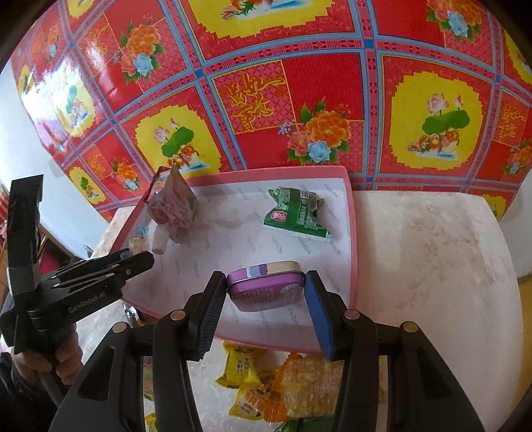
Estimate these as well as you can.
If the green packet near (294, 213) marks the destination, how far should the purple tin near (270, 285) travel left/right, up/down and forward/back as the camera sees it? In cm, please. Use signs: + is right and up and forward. (2.0, 4.2, 5.4)
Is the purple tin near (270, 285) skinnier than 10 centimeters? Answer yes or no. Yes
